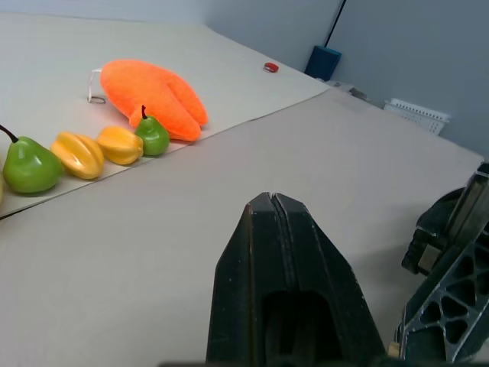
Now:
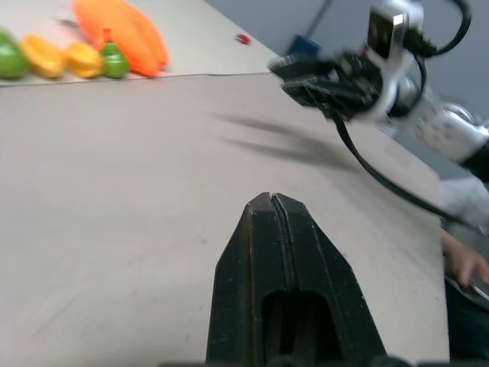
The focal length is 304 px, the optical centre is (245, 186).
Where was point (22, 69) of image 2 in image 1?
[58, 175]
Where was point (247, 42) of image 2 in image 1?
[275, 70]
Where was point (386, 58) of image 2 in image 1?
moved
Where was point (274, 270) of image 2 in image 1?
on the gripper
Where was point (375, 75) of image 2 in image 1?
moved
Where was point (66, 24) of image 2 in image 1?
[95, 102]
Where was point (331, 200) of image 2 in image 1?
hidden
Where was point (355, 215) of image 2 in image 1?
hidden
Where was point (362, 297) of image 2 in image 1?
on the gripper
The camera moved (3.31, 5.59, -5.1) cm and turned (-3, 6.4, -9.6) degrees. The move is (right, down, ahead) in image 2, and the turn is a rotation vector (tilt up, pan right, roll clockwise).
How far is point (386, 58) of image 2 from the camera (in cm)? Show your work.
In image 1: it moved, so can't triangulate
Depth ≈ 29.1 cm
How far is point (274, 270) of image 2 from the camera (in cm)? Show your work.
In image 1: it moves with the camera, so can't triangulate
Depth ≈ 6.2 cm
